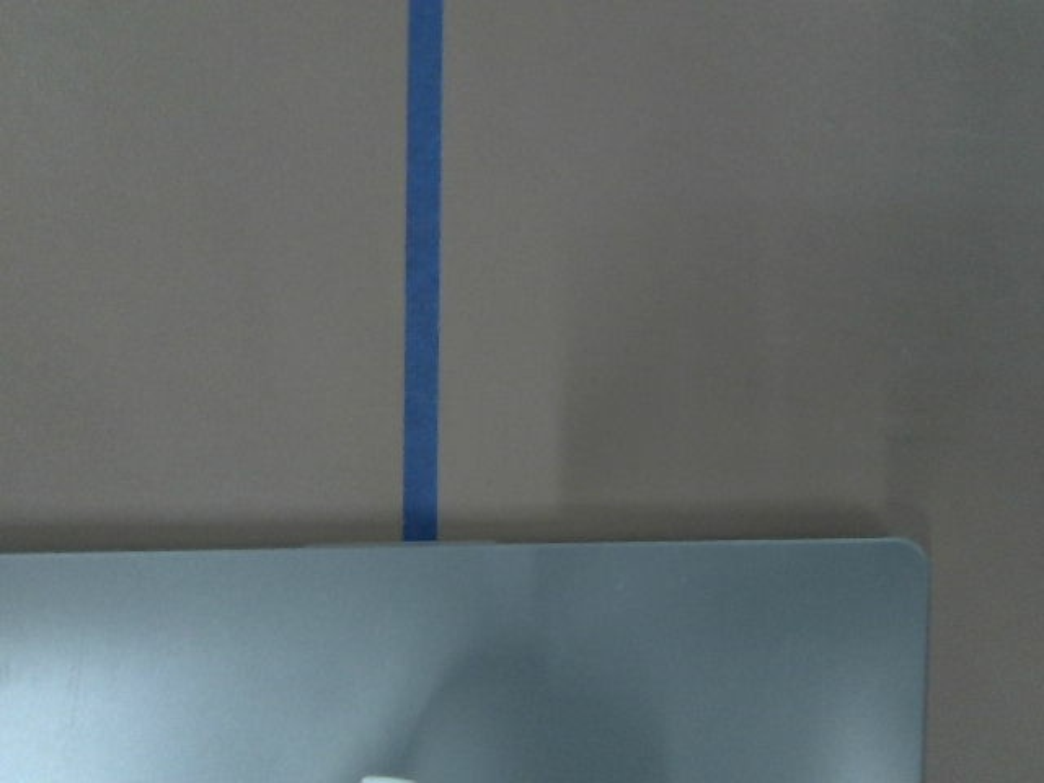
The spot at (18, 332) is 0.000 meters above the work surface.
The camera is 0.223 meters above the work surface.
